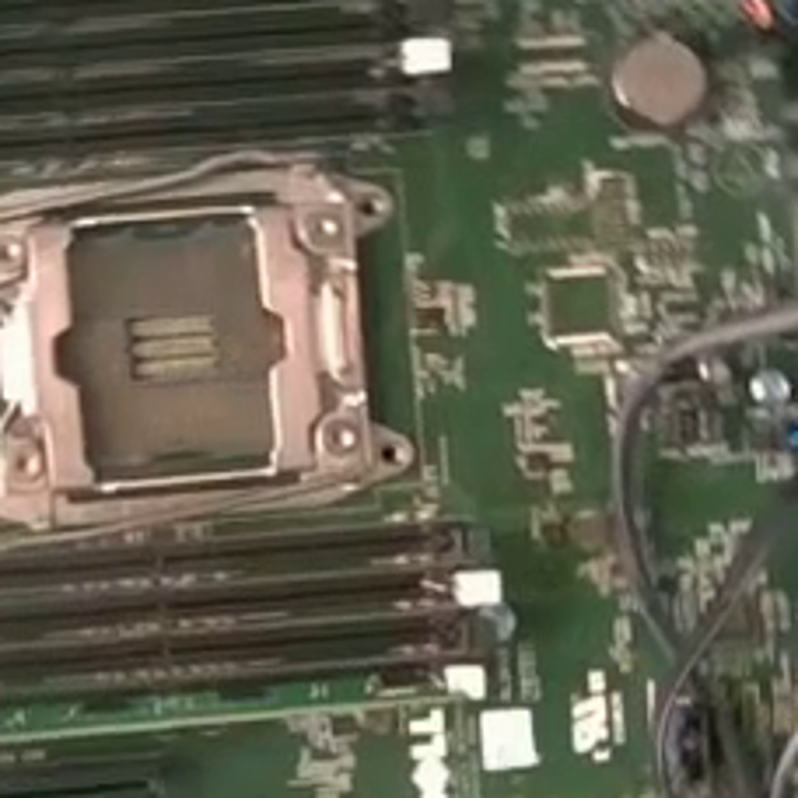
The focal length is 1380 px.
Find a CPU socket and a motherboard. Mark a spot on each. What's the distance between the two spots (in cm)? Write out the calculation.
CPU socket: pixel (169, 320), depth ≈ 31.1 cm
Motherboard: pixel (61, 369), depth ≈ 30.7 cm
Difference in the image plane ≈ 2.6 cm
Depth difference = 31.1 - 30.7 = 0.4 cm
Total distance = √(difference in the image plane² + depth difference²) = √(2.6² + 0.4²) = 2.6 cm
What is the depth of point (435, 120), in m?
0.313
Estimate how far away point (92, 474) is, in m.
0.305
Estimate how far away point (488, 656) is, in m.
0.307
